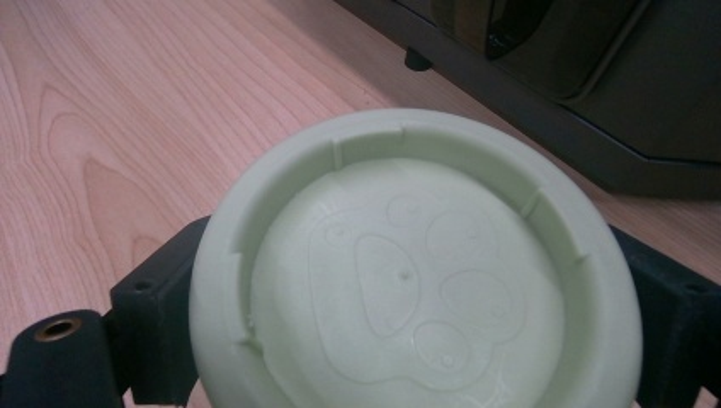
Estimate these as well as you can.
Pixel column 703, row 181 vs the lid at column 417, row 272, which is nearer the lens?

The lid at column 417, row 272.

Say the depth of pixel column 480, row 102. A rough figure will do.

About 20cm.

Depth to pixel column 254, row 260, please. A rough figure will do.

About 7cm.

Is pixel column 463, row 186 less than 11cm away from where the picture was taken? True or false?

True.

